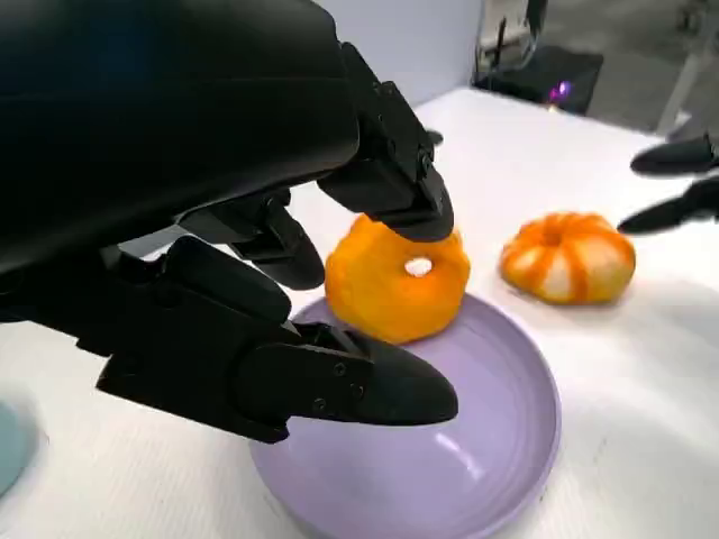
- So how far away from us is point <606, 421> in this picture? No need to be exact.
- 29 centimeters from the camera.
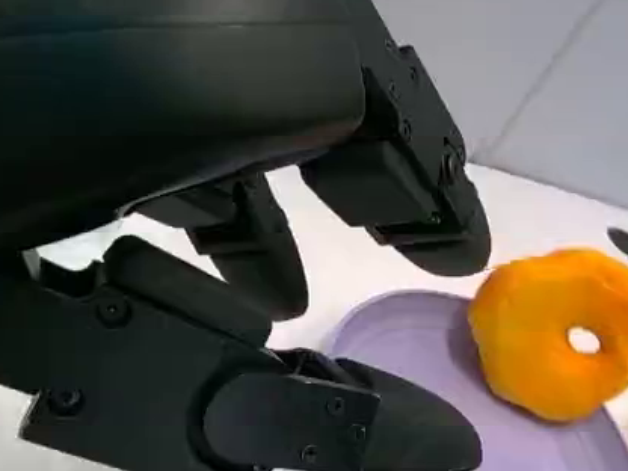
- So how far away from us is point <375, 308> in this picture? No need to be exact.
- 35 centimeters from the camera.
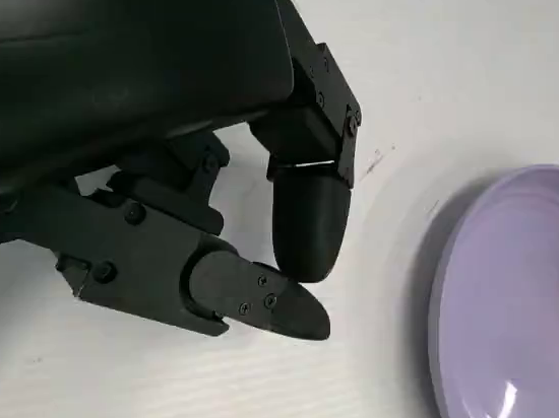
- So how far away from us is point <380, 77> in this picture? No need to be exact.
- 23 centimeters from the camera.
